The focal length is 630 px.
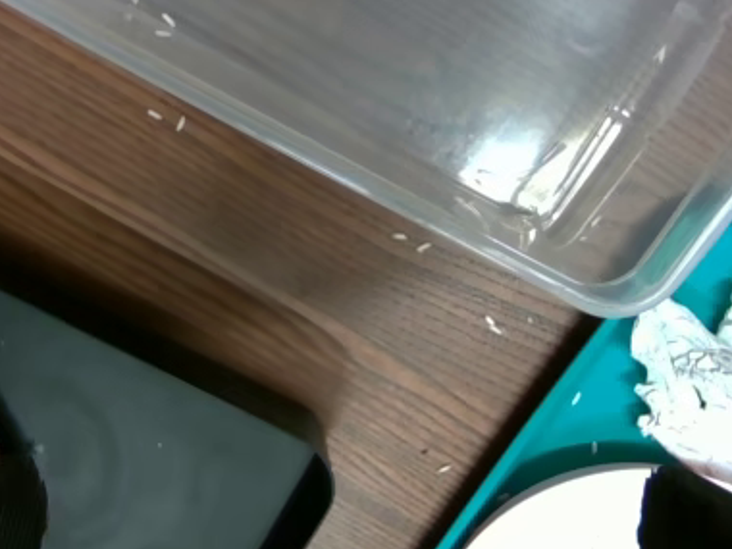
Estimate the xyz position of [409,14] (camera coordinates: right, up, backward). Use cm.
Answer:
(1.8, 10.7, -25.7)

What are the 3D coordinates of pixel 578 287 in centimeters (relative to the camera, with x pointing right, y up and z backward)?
(6.0, -0.4, -18.0)

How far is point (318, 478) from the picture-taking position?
298mm

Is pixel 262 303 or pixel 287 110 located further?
pixel 262 303

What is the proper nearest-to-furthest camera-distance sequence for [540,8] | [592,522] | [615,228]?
1. [540,8]
2. [615,228]
3. [592,522]

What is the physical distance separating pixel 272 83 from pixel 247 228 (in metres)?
0.06

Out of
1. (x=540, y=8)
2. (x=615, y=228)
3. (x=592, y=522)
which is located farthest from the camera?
(x=592, y=522)

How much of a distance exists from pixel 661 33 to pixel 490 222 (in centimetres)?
10.2

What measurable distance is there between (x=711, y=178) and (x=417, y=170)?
12.3cm

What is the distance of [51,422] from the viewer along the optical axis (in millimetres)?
302

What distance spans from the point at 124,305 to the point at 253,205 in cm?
7.9

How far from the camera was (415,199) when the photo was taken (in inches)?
10.58

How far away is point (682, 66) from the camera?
0.26 meters

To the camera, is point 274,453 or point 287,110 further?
point 274,453

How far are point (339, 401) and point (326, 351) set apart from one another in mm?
26

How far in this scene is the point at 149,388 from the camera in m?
0.30

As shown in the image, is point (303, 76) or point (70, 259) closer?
point (303, 76)

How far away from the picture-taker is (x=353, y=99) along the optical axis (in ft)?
0.87

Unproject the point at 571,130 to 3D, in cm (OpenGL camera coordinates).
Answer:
(8.6, 6.1, -26.7)

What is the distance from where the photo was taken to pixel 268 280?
287 millimetres

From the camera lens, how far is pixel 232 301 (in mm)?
289

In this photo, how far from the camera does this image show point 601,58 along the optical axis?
0.850ft

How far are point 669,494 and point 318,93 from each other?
21.5cm
